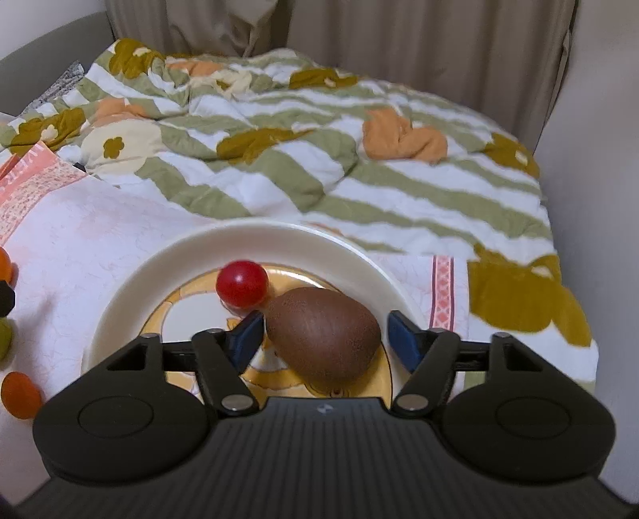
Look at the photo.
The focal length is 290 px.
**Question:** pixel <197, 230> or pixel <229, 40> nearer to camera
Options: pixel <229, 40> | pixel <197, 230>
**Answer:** pixel <197, 230>

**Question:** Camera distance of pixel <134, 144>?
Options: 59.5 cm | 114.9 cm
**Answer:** 59.5 cm

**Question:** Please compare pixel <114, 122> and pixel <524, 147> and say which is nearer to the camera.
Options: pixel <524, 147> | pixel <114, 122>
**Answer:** pixel <114, 122>

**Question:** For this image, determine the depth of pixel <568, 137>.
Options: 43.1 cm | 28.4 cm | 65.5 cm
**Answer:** 65.5 cm

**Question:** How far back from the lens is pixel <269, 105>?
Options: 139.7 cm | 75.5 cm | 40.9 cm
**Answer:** 75.5 cm

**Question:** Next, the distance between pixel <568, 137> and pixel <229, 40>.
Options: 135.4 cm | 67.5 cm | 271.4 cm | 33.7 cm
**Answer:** 135.4 cm

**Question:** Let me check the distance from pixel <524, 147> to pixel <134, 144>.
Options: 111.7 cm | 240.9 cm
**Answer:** 111.7 cm

